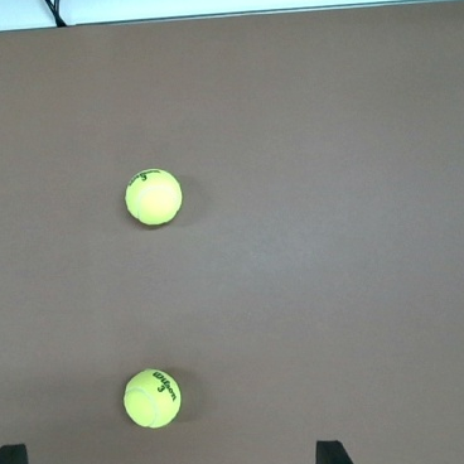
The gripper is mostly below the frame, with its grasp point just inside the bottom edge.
Give the along-axis distance from the fingertip plane to the ball located at (153, 397).

15.2 inches.

Work out how far left or right the ball located at (153, 397) is from the claw.

1.8 inches to the left.

